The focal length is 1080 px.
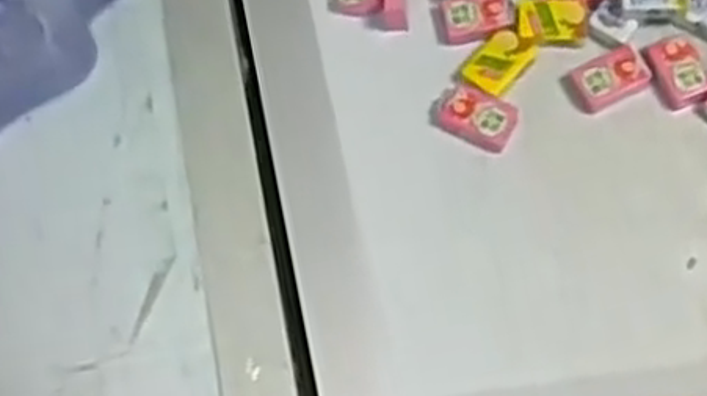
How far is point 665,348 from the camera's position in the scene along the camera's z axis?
1.156 ft

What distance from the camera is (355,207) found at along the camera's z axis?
38.6cm

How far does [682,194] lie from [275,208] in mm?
146

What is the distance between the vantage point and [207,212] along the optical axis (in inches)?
15.62

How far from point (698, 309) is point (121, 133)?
21.9cm

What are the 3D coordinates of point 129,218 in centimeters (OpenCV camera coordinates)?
(-8.0, 0.7, 40.0)

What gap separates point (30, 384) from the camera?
0.38 m

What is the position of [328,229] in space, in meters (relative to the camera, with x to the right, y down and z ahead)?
(-0.008, 0.011, 0.385)

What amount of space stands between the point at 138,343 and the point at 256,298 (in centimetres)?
4.3

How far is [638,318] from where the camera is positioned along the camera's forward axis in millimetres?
357

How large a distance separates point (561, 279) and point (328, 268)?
0.08 meters

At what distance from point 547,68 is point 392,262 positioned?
0.09m

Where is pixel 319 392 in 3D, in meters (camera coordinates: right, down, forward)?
(-0.011, 0.065, 0.363)

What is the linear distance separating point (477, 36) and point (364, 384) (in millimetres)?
135

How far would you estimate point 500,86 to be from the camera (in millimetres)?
390

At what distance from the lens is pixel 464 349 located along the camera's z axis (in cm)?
36.0

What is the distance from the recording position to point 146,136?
412 millimetres

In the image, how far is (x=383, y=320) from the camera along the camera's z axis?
1.210ft
